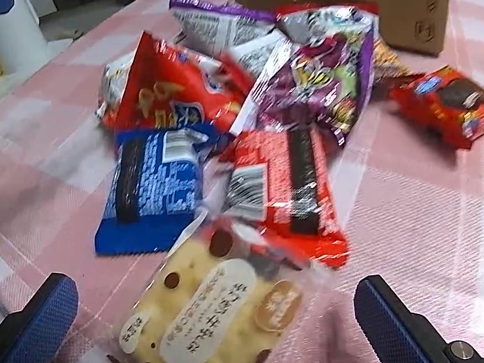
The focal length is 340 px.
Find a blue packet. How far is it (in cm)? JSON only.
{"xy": [154, 197], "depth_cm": 18.0}
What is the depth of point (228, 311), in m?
0.12
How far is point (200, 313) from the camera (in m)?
0.13
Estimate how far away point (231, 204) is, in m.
0.17
